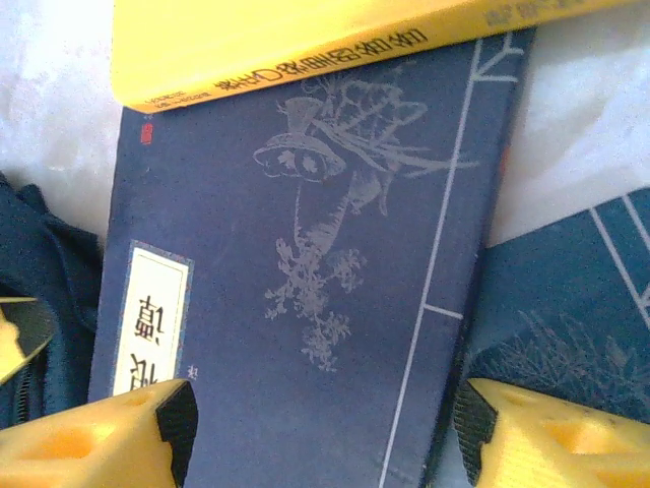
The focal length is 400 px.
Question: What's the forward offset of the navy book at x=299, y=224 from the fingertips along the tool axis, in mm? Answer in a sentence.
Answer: In the gripper's forward direction, the gap from the tips to the navy book at x=299, y=224 measures 28 millimeters.

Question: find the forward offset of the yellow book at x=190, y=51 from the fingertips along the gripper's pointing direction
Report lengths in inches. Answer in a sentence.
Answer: The forward distance from the fingertips along the gripper's pointing direction to the yellow book at x=190, y=51 is 2.0 inches.

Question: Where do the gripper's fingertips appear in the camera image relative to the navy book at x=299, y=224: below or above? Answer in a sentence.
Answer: The gripper's fingertips appear below the navy book at x=299, y=224 in the camera image.

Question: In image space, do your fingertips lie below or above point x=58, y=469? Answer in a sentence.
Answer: The fingertips appear above point x=58, y=469 in the image.

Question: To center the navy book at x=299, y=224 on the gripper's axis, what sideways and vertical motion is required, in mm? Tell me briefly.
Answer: It's 7 millimeters left and 33 millimeters up.

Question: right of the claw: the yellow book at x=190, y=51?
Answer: Nope.

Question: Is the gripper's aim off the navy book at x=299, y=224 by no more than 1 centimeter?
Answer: Nope.

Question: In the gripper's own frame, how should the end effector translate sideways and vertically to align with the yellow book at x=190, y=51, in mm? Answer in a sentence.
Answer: It's 37 millimeters left and 74 millimeters up in the gripper's frame.

